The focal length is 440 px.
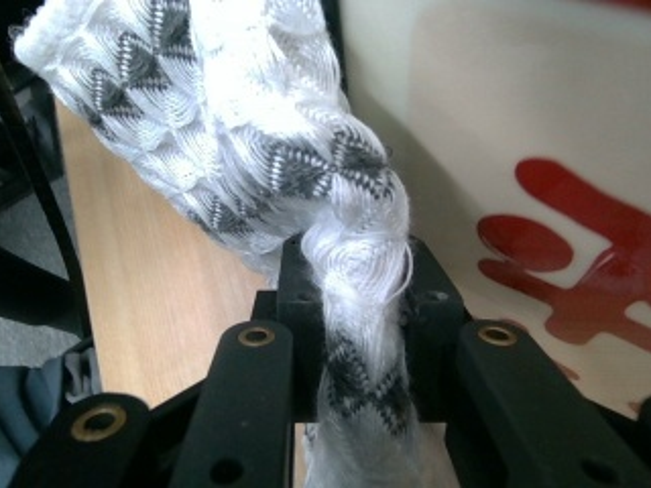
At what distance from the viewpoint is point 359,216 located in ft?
0.262

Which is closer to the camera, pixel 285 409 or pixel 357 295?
pixel 285 409

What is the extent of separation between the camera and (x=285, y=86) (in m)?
0.083

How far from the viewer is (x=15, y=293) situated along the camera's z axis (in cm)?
32.9

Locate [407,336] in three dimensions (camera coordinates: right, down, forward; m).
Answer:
(0.015, 0.017, 0.080)

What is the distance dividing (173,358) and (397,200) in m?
0.177

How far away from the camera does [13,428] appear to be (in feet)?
0.812

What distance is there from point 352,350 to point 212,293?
156mm

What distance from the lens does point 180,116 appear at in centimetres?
10.4

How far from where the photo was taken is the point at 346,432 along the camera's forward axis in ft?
0.260

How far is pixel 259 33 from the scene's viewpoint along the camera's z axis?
83 mm

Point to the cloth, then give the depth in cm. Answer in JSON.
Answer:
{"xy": [291, 173], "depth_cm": 8.3}

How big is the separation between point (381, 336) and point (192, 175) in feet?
0.205

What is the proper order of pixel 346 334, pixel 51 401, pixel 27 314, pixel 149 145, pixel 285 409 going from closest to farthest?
pixel 285 409
pixel 346 334
pixel 149 145
pixel 51 401
pixel 27 314

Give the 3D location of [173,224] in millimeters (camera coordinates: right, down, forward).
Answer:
(-82, -11, 238)

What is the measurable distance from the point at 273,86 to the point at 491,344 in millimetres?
60

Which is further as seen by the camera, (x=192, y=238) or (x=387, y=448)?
(x=192, y=238)

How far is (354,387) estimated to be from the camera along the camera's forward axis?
77 millimetres
